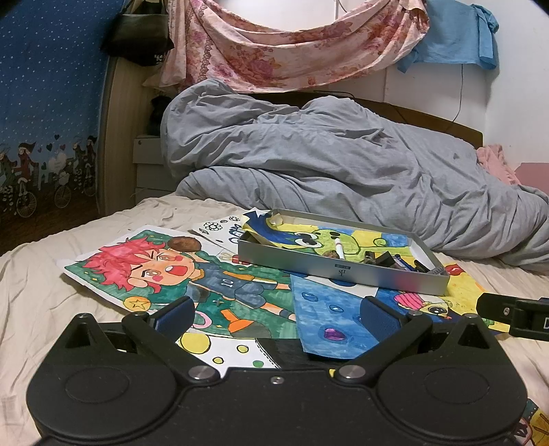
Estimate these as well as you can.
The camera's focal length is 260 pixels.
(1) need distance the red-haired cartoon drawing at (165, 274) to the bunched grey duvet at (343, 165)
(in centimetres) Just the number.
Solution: 52
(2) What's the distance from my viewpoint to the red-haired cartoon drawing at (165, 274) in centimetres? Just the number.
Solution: 33
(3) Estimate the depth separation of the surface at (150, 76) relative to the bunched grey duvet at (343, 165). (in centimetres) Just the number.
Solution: 34
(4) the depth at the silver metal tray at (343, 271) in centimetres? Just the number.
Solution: 38
